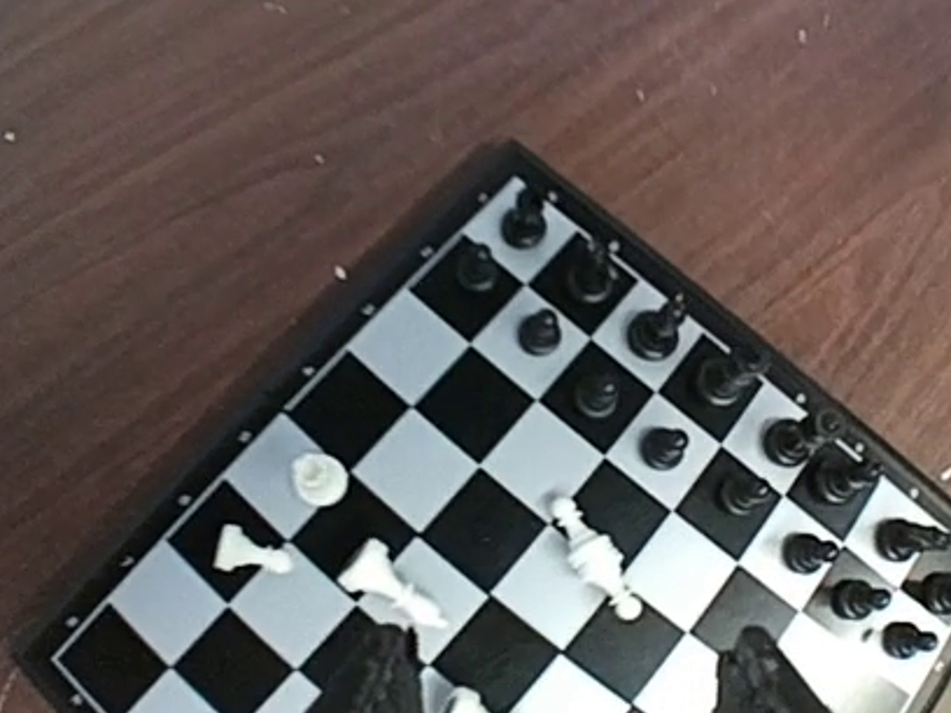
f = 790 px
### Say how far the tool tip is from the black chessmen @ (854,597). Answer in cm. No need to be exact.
~21 centimeters

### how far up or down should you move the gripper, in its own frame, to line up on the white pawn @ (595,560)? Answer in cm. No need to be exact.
down: 11 centimeters

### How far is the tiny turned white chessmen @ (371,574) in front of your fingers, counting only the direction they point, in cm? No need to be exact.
~12 centimeters

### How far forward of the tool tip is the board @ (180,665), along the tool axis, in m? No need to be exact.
~0.08 meters

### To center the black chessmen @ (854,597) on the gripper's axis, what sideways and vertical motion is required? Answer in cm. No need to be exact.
right: 11 centimeters and down: 14 centimeters

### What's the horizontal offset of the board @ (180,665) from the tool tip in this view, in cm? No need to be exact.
left: 13 centimeters

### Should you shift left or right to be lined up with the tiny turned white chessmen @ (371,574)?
left

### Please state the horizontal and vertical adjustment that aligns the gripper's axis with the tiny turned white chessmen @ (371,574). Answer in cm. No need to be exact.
left: 7 centimeters and down: 11 centimeters

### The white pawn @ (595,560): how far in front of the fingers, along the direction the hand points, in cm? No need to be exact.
~13 centimeters

